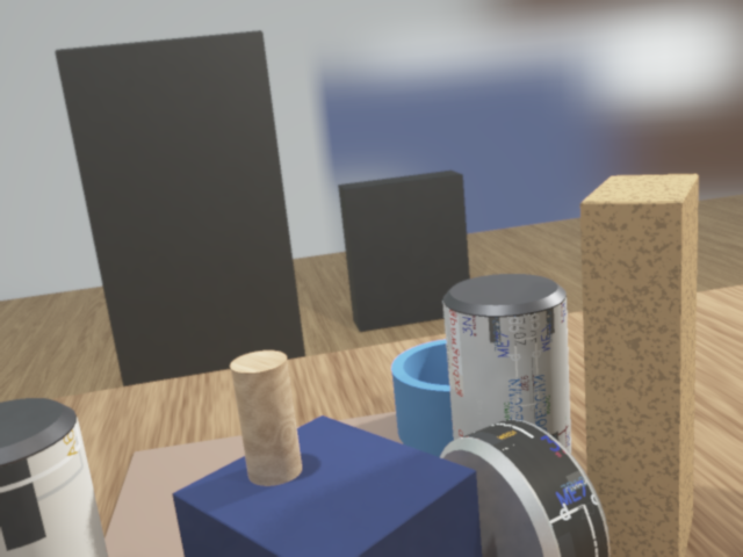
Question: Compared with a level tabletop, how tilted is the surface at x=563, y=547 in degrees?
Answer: 74 deg.

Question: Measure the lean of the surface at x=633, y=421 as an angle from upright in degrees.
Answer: 0 deg.

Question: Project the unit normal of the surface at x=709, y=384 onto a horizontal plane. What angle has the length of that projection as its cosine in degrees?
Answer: 90 deg.

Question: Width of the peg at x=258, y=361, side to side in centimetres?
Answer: 2.4 cm.

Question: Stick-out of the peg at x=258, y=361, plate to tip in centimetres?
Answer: 5.2 cm.

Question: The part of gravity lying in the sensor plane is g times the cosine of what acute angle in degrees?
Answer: 16 deg.

